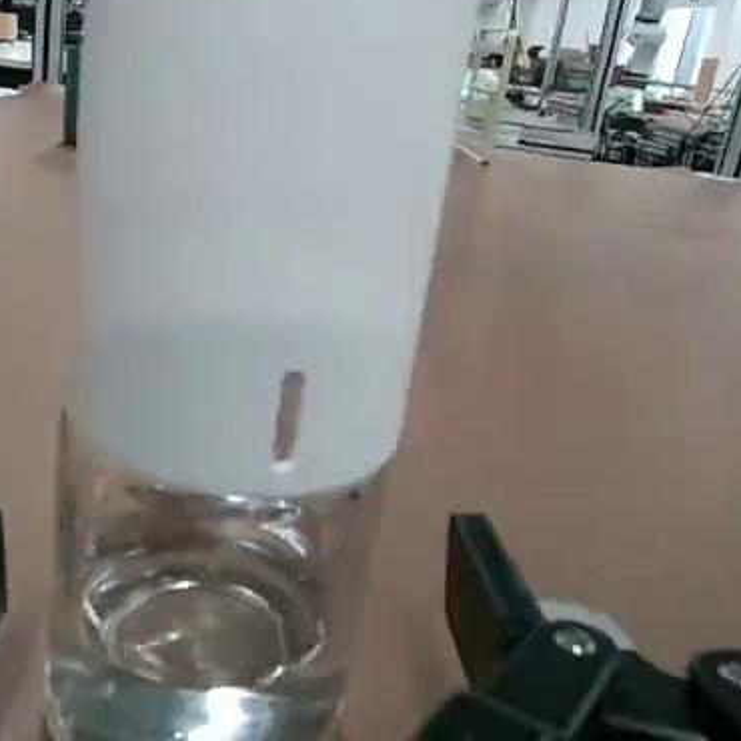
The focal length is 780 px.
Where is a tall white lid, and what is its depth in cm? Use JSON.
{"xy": [279, 81], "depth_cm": 10.2}
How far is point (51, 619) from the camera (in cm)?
14.2
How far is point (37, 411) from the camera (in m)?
0.273
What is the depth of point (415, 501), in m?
0.248
